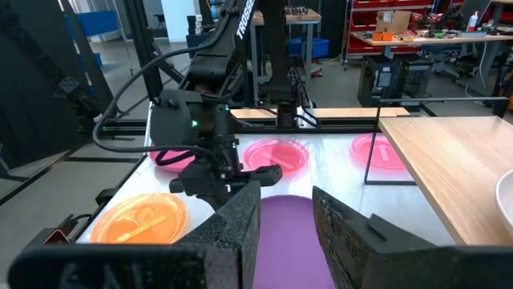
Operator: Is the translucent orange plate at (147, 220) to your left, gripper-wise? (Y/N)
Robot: Y.
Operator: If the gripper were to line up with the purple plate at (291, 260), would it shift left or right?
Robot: Confirmed: right.
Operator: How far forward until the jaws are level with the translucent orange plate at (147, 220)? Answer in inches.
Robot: 11 in in the pointing direction.
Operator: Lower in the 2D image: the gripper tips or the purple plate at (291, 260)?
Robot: In the 2D image, the purple plate at (291, 260) appears lower than the gripper tips.
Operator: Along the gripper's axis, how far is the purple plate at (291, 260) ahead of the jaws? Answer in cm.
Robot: Around 21 cm forward.
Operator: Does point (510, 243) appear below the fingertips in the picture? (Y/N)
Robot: Y.
